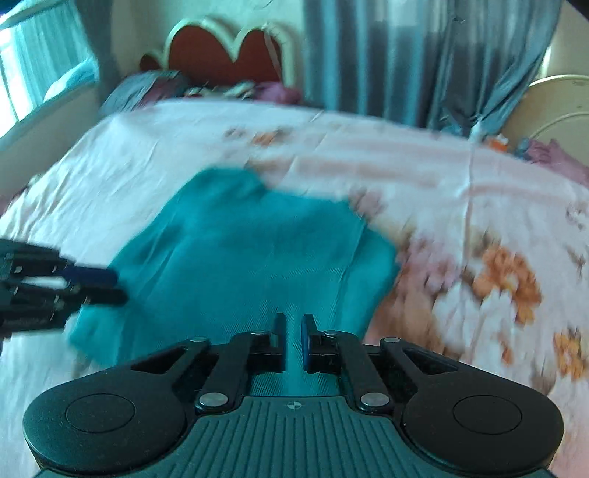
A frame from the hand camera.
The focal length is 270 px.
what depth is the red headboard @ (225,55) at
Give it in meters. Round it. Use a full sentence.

Relative to the camera, the red headboard @ (225,55) sits at a depth of 1.36 metres.

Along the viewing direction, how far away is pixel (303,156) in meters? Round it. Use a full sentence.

From where the picture was taken, pixel (303,156) is about 0.31 metres away.

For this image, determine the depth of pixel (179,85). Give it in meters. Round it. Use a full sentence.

Pixel (179,85) has a depth from the camera of 1.45 metres.

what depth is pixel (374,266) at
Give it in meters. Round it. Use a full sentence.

Looking through the camera, pixel (374,266) is about 0.20 metres away.

